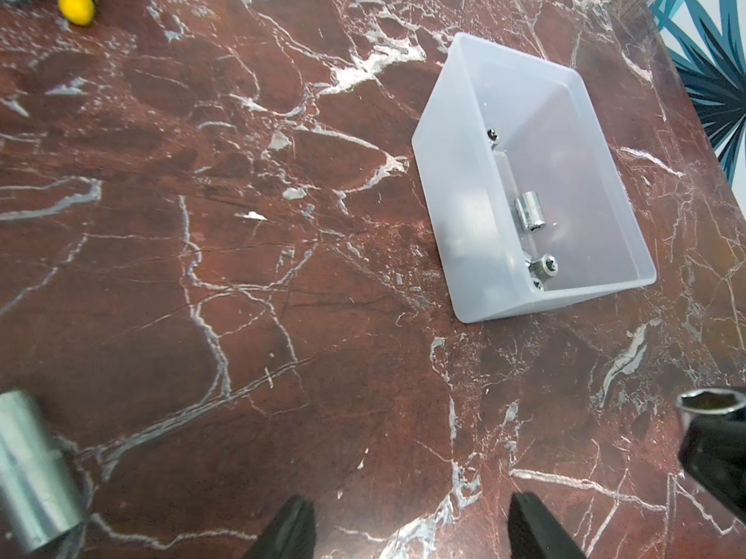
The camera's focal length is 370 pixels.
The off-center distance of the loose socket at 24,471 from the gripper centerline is 12.5 cm left.
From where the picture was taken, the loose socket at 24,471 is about 11.8 cm away.
